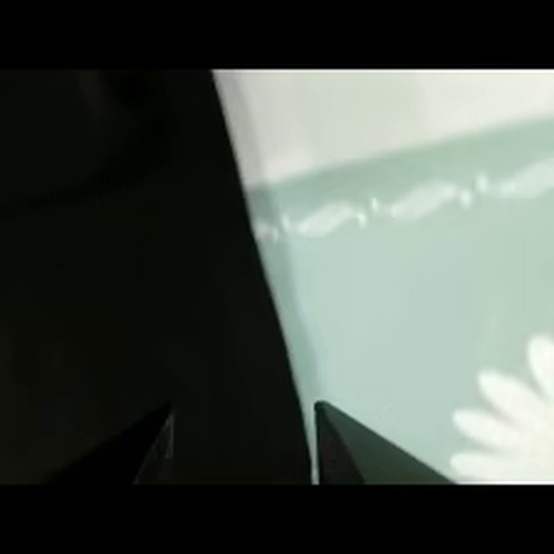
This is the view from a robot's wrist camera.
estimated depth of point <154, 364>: 286 mm.
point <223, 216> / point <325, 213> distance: 44 mm.
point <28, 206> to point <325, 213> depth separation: 69 mm.
